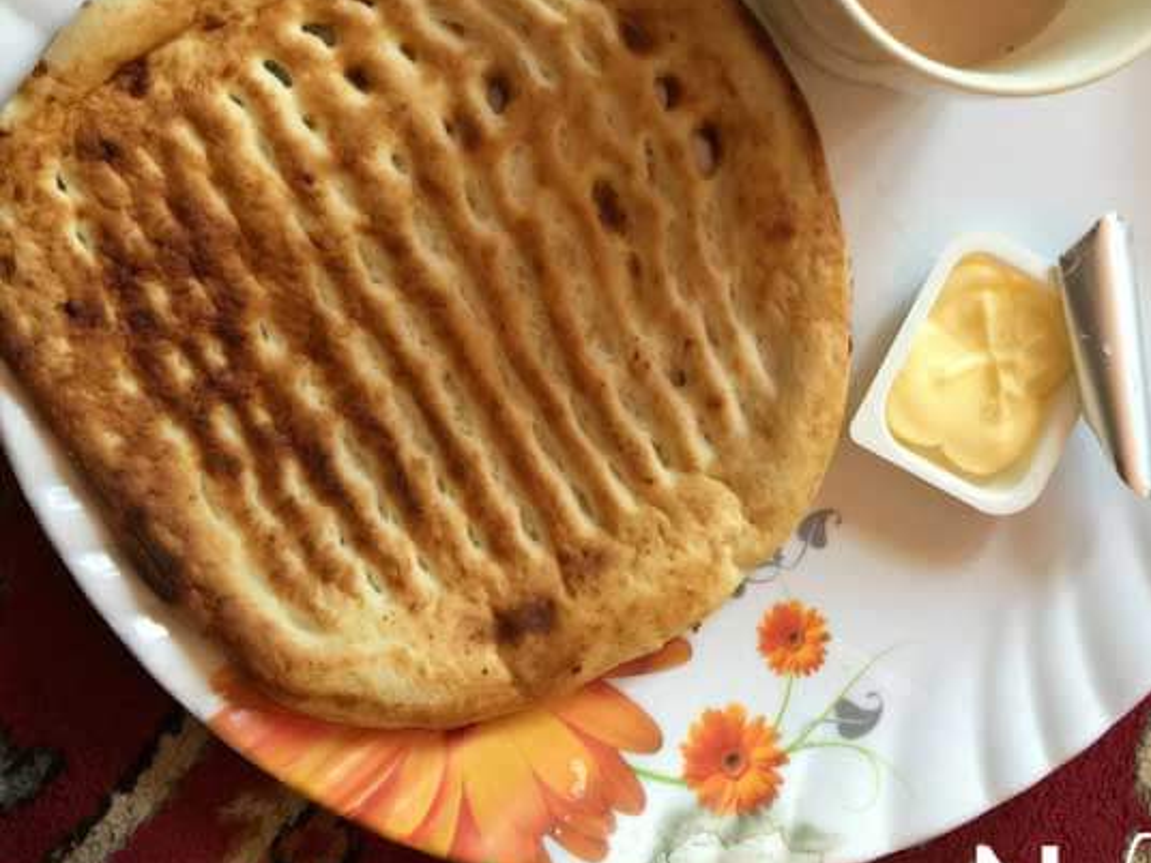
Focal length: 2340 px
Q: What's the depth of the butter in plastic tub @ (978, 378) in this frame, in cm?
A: 47.3 cm
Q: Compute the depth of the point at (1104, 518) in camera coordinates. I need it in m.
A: 0.481 m
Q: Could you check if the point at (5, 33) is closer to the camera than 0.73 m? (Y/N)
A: Y
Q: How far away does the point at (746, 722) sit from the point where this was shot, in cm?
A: 46.8 cm
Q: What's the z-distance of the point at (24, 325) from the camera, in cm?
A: 44.6 cm
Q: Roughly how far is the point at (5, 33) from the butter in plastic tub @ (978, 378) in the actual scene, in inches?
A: 8.0 in
